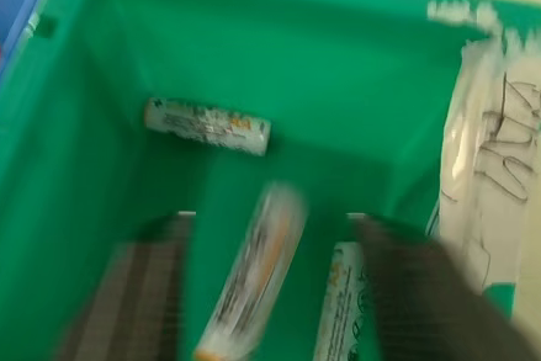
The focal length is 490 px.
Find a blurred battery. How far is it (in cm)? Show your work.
Pixel: (249, 275)
Opposite edges: (230, 271), (278, 291)
Span in the image = √((278 - 230)² + (291 - 271)²) = 52 px
True span ≈ 1.8 cm
Distance = focal length · true span / span in the image = 490 · 1.8 / 52 = 17.0 cm
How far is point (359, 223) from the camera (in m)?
0.102
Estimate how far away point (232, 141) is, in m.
0.195
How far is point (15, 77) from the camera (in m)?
0.135
